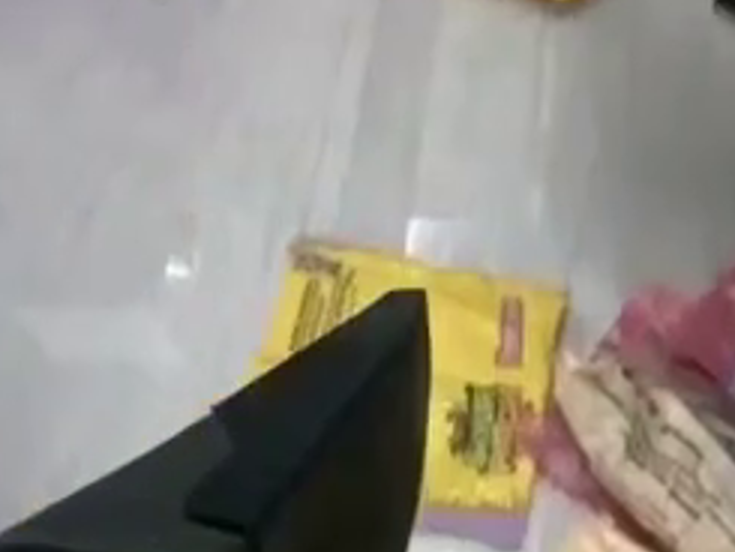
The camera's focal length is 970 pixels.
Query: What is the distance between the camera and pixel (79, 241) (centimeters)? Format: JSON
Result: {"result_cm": 30.5}
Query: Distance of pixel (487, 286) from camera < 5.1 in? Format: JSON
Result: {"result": false}
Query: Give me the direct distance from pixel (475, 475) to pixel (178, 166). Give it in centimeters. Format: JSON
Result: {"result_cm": 13.6}
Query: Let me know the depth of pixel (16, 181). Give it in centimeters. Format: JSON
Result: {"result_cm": 31.9}
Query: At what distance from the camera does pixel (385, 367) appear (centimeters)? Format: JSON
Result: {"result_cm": 8.8}
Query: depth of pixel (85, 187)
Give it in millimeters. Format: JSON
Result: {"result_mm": 315}
